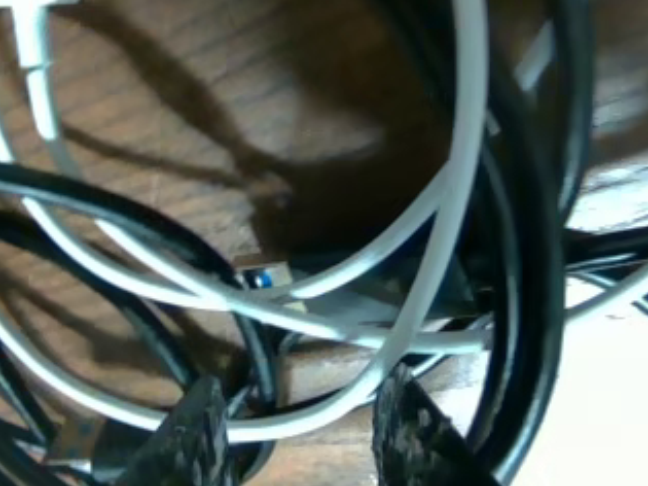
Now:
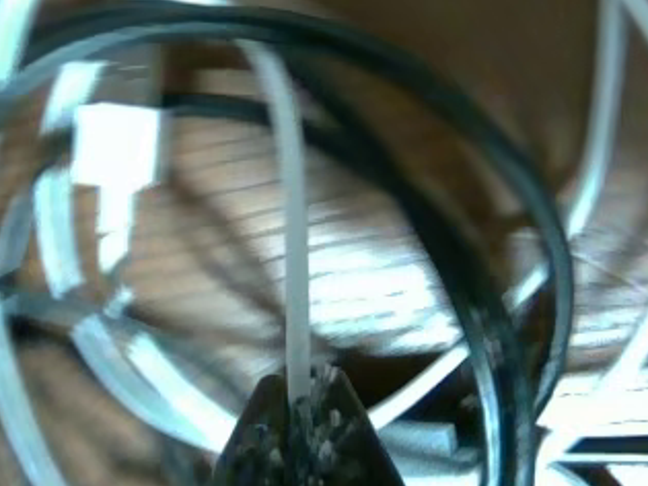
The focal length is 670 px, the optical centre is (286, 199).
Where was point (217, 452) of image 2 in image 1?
[206, 317]
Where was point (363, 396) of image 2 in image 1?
[356, 228]
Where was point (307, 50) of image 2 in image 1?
out of view
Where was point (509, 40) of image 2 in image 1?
out of view
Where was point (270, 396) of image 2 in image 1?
on the gripper
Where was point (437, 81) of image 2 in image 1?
out of view
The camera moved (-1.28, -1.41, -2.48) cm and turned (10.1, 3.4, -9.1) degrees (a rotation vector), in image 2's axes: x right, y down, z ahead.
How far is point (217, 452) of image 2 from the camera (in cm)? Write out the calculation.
In image 1: (206, 317)
Lens distortion: small
With the camera's turn undone = (206, 317) rotated by (-10.1, -3.4, 9.1) degrees = (132, 427)
Disparity in x = 132 − 217 = -85 px
Pixels from centre = 132 − 286 = -154 px
Depth = (focal length × move right − pixels from centre × move ahead) ÷ disparity = (670 × (-1.28) − (-154) × (-2.48)) ÷ (-85) = (-857.6 − 381.92) ÷ (-85) = -1239.52 ÷ (-85) = 14.6 cm
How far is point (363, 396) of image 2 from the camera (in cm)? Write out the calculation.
In image 1: (356, 228)
Lens distortion: small
With the camera's turn undone = (356, 228) rotated by (-10.1, -3.4, 9.1) degrees = (302, 356)
Disparity in x = 302 − 363 = -61 px
Pixels from centre = 302 − 286 = 16 px
Depth = (focal length × move right − pixels from centre × move ahead) ÷ disparity = (670 × (-1.28) − 16 × (-2.48)) ÷ (-61) = (-857.6 − (-39.68)) ÷ (-61) = -817.92 ÷ (-61) = 13.4 cm
